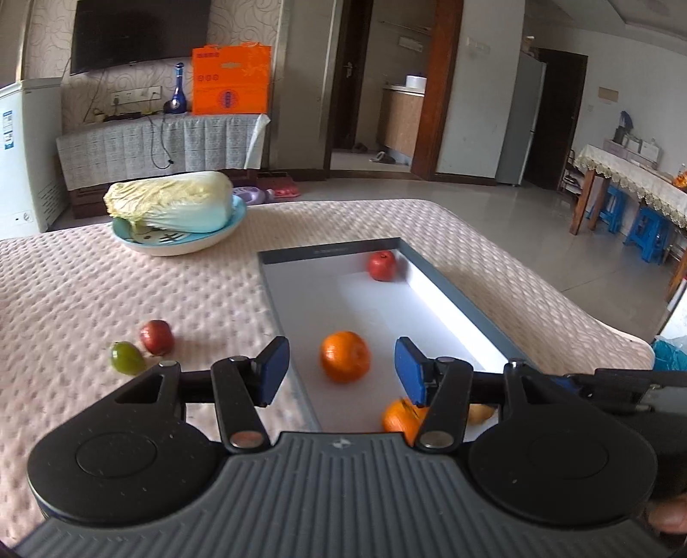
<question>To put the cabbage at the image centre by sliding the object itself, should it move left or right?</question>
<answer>right</answer>
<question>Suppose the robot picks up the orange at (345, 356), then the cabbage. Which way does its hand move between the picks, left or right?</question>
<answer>left</answer>
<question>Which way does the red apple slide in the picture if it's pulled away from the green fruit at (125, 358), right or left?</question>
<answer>right</answer>
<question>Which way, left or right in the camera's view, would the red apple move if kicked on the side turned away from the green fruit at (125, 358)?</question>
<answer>left</answer>
